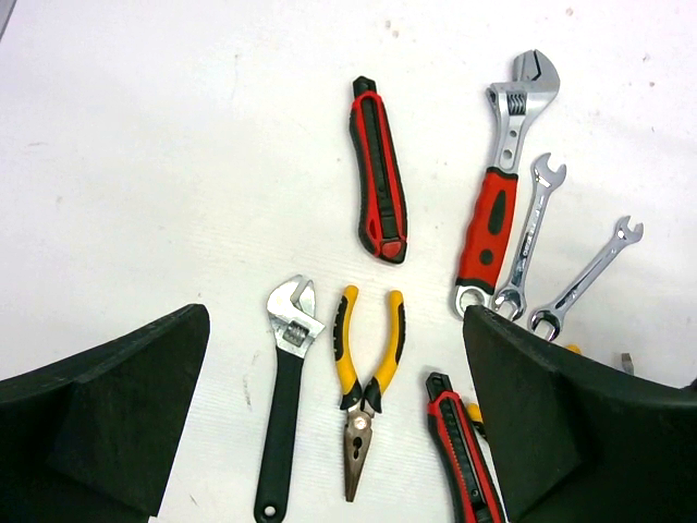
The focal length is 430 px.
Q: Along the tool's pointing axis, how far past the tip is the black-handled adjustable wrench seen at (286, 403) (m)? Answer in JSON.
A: {"result_m": 0.042}
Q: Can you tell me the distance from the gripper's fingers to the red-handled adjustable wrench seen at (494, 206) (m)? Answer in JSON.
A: {"result_m": 0.253}
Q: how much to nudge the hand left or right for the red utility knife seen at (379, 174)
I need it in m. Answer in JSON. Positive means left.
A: {"left_m": -0.029}
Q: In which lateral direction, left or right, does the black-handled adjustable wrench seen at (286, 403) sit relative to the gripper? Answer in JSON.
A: {"result": "left"}
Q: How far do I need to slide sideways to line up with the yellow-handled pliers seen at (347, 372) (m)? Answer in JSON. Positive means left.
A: {"left_m": -0.003}
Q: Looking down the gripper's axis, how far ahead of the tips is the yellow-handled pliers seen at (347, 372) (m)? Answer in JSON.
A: {"result_m": 0.063}
